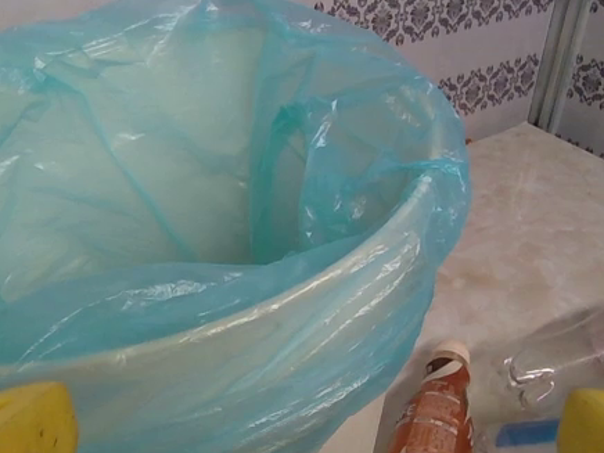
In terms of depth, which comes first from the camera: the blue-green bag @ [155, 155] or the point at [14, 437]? Weighing the blue-green bag @ [155, 155] against the point at [14, 437] for camera distance, the nearer is the point at [14, 437].
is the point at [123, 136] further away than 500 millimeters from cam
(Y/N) N
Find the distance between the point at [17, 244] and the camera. The z-distance from the camera to the point at [17, 244] is 312 millimeters.
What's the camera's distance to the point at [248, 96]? The z-distance from the camera to the point at [248, 96] is 329 millimeters.
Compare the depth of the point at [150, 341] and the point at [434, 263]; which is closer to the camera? Comparing how far the point at [150, 341] and the point at [434, 263] are from the camera, the nearer is the point at [150, 341].
